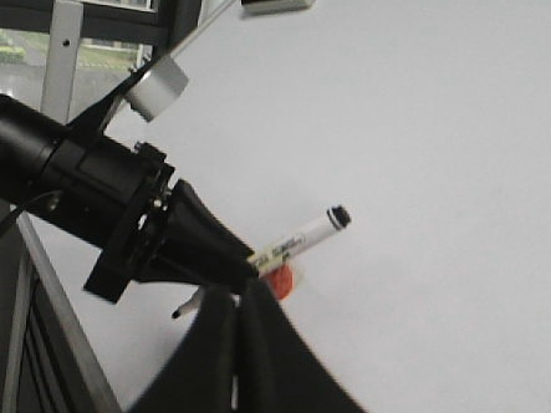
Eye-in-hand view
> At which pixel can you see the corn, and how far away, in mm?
I can't see the corn here.
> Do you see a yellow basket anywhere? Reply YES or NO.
NO
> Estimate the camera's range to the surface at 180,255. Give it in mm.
354 mm
